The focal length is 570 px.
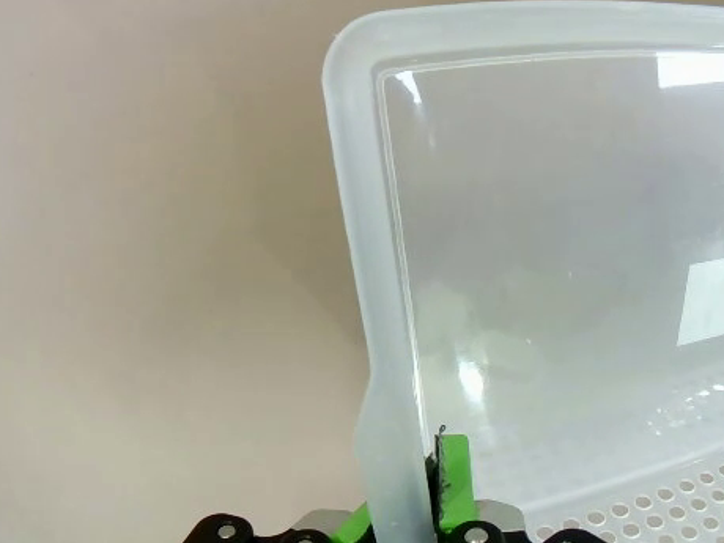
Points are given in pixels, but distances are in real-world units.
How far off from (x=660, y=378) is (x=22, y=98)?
0.313 meters

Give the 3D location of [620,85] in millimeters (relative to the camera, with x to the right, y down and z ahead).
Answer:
(87, -65, 174)

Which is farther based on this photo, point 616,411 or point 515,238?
point 616,411

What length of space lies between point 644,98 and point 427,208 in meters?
0.087

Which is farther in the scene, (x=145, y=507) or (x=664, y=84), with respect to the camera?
(x=145, y=507)

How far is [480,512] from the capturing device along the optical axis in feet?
0.361

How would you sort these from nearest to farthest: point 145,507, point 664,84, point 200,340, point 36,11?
point 664,84
point 36,11
point 200,340
point 145,507

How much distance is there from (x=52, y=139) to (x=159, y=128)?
2.28 inches

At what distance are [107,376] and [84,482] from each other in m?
0.109

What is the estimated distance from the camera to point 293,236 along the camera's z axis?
236 millimetres

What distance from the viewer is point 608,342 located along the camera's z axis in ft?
0.708

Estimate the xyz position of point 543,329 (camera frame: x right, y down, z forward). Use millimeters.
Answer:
(69, 22, 210)

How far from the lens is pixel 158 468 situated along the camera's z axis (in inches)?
12.48

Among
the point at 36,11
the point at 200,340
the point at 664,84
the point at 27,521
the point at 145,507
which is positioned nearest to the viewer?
the point at 664,84

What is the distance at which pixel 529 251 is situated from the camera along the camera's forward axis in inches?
7.69

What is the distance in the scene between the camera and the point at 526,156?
0.594 ft

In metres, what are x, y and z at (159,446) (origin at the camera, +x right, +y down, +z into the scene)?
(-0.119, 0.099, 0.307)

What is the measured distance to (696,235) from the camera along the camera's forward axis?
19.7 centimetres

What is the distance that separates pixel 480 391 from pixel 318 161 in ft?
0.362

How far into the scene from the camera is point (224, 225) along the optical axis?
0.239 metres

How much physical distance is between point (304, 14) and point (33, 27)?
0.124m

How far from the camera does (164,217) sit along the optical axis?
9.47 inches
